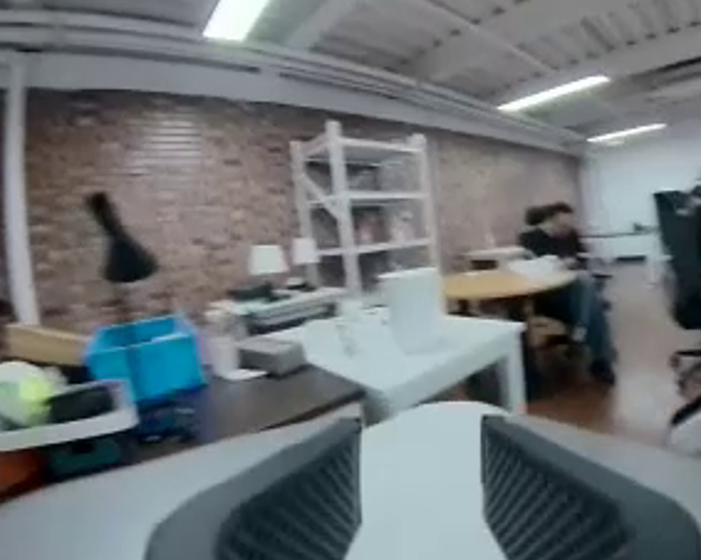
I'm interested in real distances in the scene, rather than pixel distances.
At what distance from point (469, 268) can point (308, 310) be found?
271.2 centimetres

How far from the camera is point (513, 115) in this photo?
4340 mm

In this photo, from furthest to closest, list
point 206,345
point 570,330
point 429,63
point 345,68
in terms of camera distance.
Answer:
1. point 429,63
2. point 345,68
3. point 570,330
4. point 206,345

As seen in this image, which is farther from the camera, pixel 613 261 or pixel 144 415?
pixel 613 261

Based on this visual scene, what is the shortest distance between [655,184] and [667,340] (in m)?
3.719

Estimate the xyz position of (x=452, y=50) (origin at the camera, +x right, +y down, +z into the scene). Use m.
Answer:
(0.951, -2.257, 3.183)

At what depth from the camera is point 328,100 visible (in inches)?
131.78

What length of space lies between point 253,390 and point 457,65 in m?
3.497

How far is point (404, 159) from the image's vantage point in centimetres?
390.4

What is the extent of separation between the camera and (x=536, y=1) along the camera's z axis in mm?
2369

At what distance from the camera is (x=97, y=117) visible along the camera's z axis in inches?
92.79

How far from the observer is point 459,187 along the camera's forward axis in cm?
441.4

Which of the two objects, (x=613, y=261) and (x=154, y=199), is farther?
(x=613, y=261)

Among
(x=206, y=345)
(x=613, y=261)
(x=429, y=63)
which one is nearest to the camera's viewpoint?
(x=206, y=345)

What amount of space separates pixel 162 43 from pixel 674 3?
4379 mm

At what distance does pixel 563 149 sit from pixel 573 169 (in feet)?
2.217

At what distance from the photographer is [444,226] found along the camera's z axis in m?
4.255

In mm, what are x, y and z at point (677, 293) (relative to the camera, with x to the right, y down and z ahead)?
(1981, 135, 1793)

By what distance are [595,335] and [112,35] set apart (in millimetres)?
3744

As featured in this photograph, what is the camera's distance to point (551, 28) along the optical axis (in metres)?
2.406

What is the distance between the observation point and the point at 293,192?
3219 millimetres

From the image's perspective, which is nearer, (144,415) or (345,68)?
(144,415)

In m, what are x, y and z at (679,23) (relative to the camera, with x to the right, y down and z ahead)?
(3.338, -2.620, 2.421)
